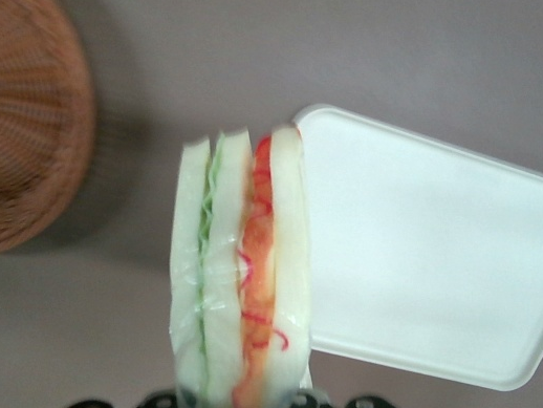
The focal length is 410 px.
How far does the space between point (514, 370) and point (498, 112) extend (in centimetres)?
32.5

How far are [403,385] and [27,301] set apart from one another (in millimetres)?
453

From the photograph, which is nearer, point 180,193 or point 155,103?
point 180,193

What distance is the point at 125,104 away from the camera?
1.337 feet

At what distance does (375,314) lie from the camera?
46.7cm

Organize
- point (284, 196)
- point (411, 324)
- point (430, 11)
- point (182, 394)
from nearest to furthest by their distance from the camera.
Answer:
point (182, 394) → point (284, 196) → point (430, 11) → point (411, 324)

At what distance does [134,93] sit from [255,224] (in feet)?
1.03

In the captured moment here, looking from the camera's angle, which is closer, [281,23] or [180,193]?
[180,193]

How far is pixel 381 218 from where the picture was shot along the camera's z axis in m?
0.44

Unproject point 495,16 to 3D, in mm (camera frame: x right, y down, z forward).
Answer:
(218, -183, 383)

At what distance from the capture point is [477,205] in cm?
43.2

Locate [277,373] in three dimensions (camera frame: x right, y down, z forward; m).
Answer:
(0.002, 0.051, 0.120)

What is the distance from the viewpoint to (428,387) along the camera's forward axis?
497 millimetres

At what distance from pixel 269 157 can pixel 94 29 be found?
12.42 inches

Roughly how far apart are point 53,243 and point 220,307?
386mm

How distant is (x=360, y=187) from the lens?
1.402 ft

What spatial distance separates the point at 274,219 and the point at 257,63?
0.29 metres

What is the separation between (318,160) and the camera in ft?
1.38

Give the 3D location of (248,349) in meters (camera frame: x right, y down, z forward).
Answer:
(-0.007, 0.043, 0.121)

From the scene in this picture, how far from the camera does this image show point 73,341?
48.0 cm

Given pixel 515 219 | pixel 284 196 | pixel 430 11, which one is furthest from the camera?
pixel 515 219

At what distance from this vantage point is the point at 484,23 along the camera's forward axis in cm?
38.5

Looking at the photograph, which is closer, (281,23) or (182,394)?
(182,394)
